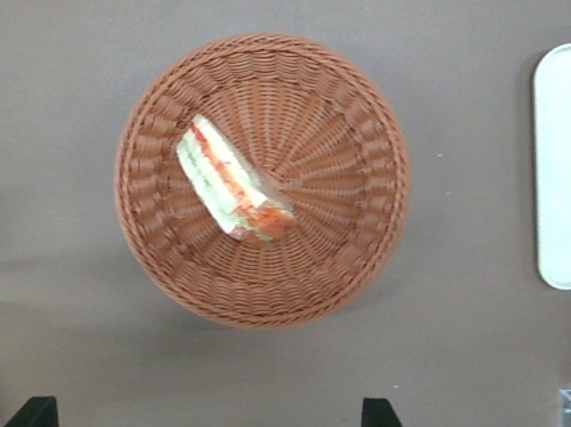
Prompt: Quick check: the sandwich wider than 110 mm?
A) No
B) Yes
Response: A) No

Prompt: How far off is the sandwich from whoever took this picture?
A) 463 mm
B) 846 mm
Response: A) 463 mm

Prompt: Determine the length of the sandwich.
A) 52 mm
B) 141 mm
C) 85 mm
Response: B) 141 mm

